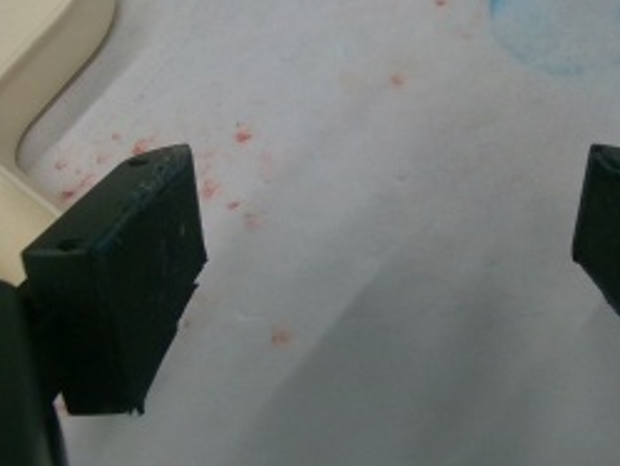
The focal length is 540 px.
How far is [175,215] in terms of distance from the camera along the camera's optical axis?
98 mm

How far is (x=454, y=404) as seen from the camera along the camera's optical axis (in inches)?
4.46

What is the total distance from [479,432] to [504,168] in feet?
0.20

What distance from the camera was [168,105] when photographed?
168mm

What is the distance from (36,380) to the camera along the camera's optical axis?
0.211ft

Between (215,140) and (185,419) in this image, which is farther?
(215,140)

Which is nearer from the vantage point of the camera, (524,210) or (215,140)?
(524,210)

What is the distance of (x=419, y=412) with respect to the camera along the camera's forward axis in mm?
115

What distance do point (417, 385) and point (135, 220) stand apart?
0.227ft

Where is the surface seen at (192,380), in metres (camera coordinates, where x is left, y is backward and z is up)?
(0.027, -0.133, -0.035)

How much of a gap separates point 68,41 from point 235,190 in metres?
0.08

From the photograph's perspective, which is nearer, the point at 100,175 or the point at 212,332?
the point at 212,332

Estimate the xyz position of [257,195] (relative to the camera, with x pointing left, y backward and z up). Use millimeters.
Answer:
(14, -147, 10)

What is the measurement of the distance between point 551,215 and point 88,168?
132 mm

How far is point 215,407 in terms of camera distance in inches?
5.08

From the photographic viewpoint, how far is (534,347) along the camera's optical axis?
112 mm

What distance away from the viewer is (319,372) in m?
0.12
